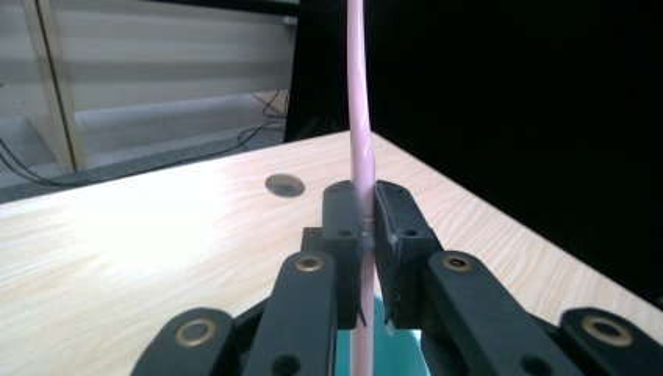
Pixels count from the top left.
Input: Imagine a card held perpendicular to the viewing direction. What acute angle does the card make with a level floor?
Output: 57°
